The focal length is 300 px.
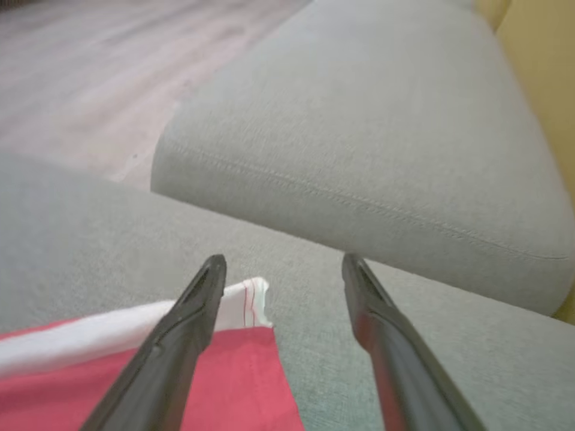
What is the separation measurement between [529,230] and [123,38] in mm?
1889

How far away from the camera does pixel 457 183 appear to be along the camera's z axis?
0.365 meters

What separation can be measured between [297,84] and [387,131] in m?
0.168

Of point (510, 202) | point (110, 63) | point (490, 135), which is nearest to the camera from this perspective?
point (510, 202)

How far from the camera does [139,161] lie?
911 mm

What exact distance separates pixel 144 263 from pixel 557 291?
1.477ft

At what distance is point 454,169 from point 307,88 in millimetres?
245

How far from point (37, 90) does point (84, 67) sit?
0.257 metres

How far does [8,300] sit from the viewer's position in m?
0.175

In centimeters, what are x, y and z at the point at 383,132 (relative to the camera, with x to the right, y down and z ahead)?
(12.8, -11.0, 40.7)

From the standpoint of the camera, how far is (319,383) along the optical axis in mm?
161

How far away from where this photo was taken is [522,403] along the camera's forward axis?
0.560ft

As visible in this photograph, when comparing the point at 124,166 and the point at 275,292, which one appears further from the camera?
the point at 124,166

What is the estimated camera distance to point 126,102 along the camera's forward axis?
1.142 metres

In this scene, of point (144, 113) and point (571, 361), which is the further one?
point (144, 113)

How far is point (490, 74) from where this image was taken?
640mm

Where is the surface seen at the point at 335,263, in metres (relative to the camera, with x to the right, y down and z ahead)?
(0.039, 0.040, 0.238)

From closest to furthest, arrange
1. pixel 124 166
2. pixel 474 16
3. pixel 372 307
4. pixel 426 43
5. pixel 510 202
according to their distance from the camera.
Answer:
pixel 372 307 < pixel 510 202 < pixel 426 43 < pixel 124 166 < pixel 474 16

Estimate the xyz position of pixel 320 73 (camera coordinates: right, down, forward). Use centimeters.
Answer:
(5.6, -23.6, 51.5)

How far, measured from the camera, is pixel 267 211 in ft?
1.264

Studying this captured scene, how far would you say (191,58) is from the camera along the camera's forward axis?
1467 mm

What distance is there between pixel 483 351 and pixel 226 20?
7.263ft

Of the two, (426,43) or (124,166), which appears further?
(124,166)
